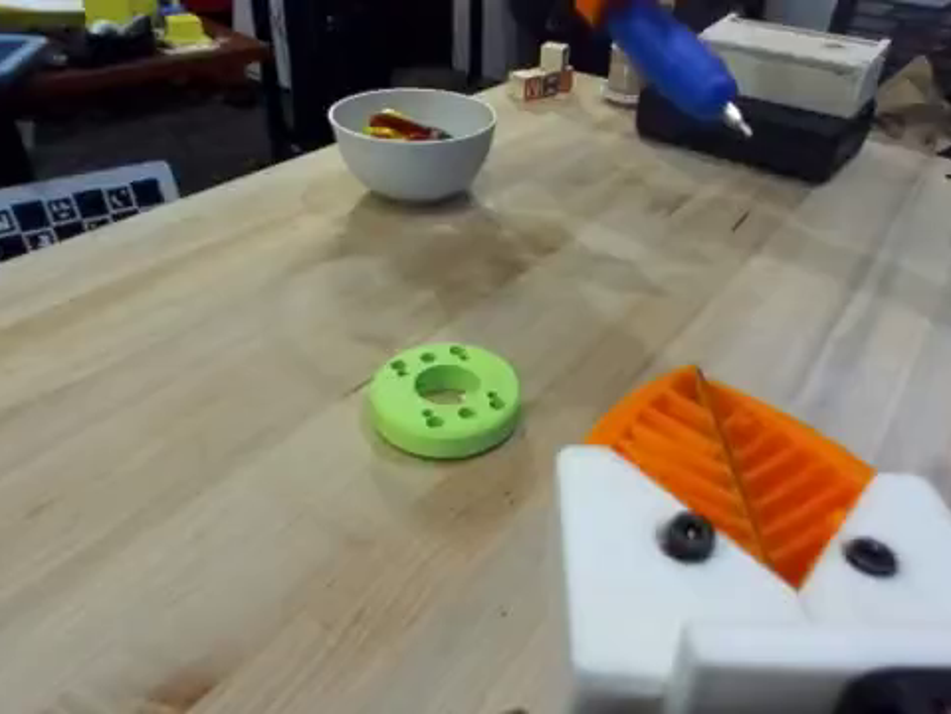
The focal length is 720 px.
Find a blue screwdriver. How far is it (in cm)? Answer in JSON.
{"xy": [672, 64], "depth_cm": 51.0}
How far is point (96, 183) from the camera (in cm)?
139.7
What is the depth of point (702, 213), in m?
0.69
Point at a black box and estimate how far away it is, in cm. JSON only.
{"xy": [767, 123], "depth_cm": 75.9}
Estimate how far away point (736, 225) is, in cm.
67.6
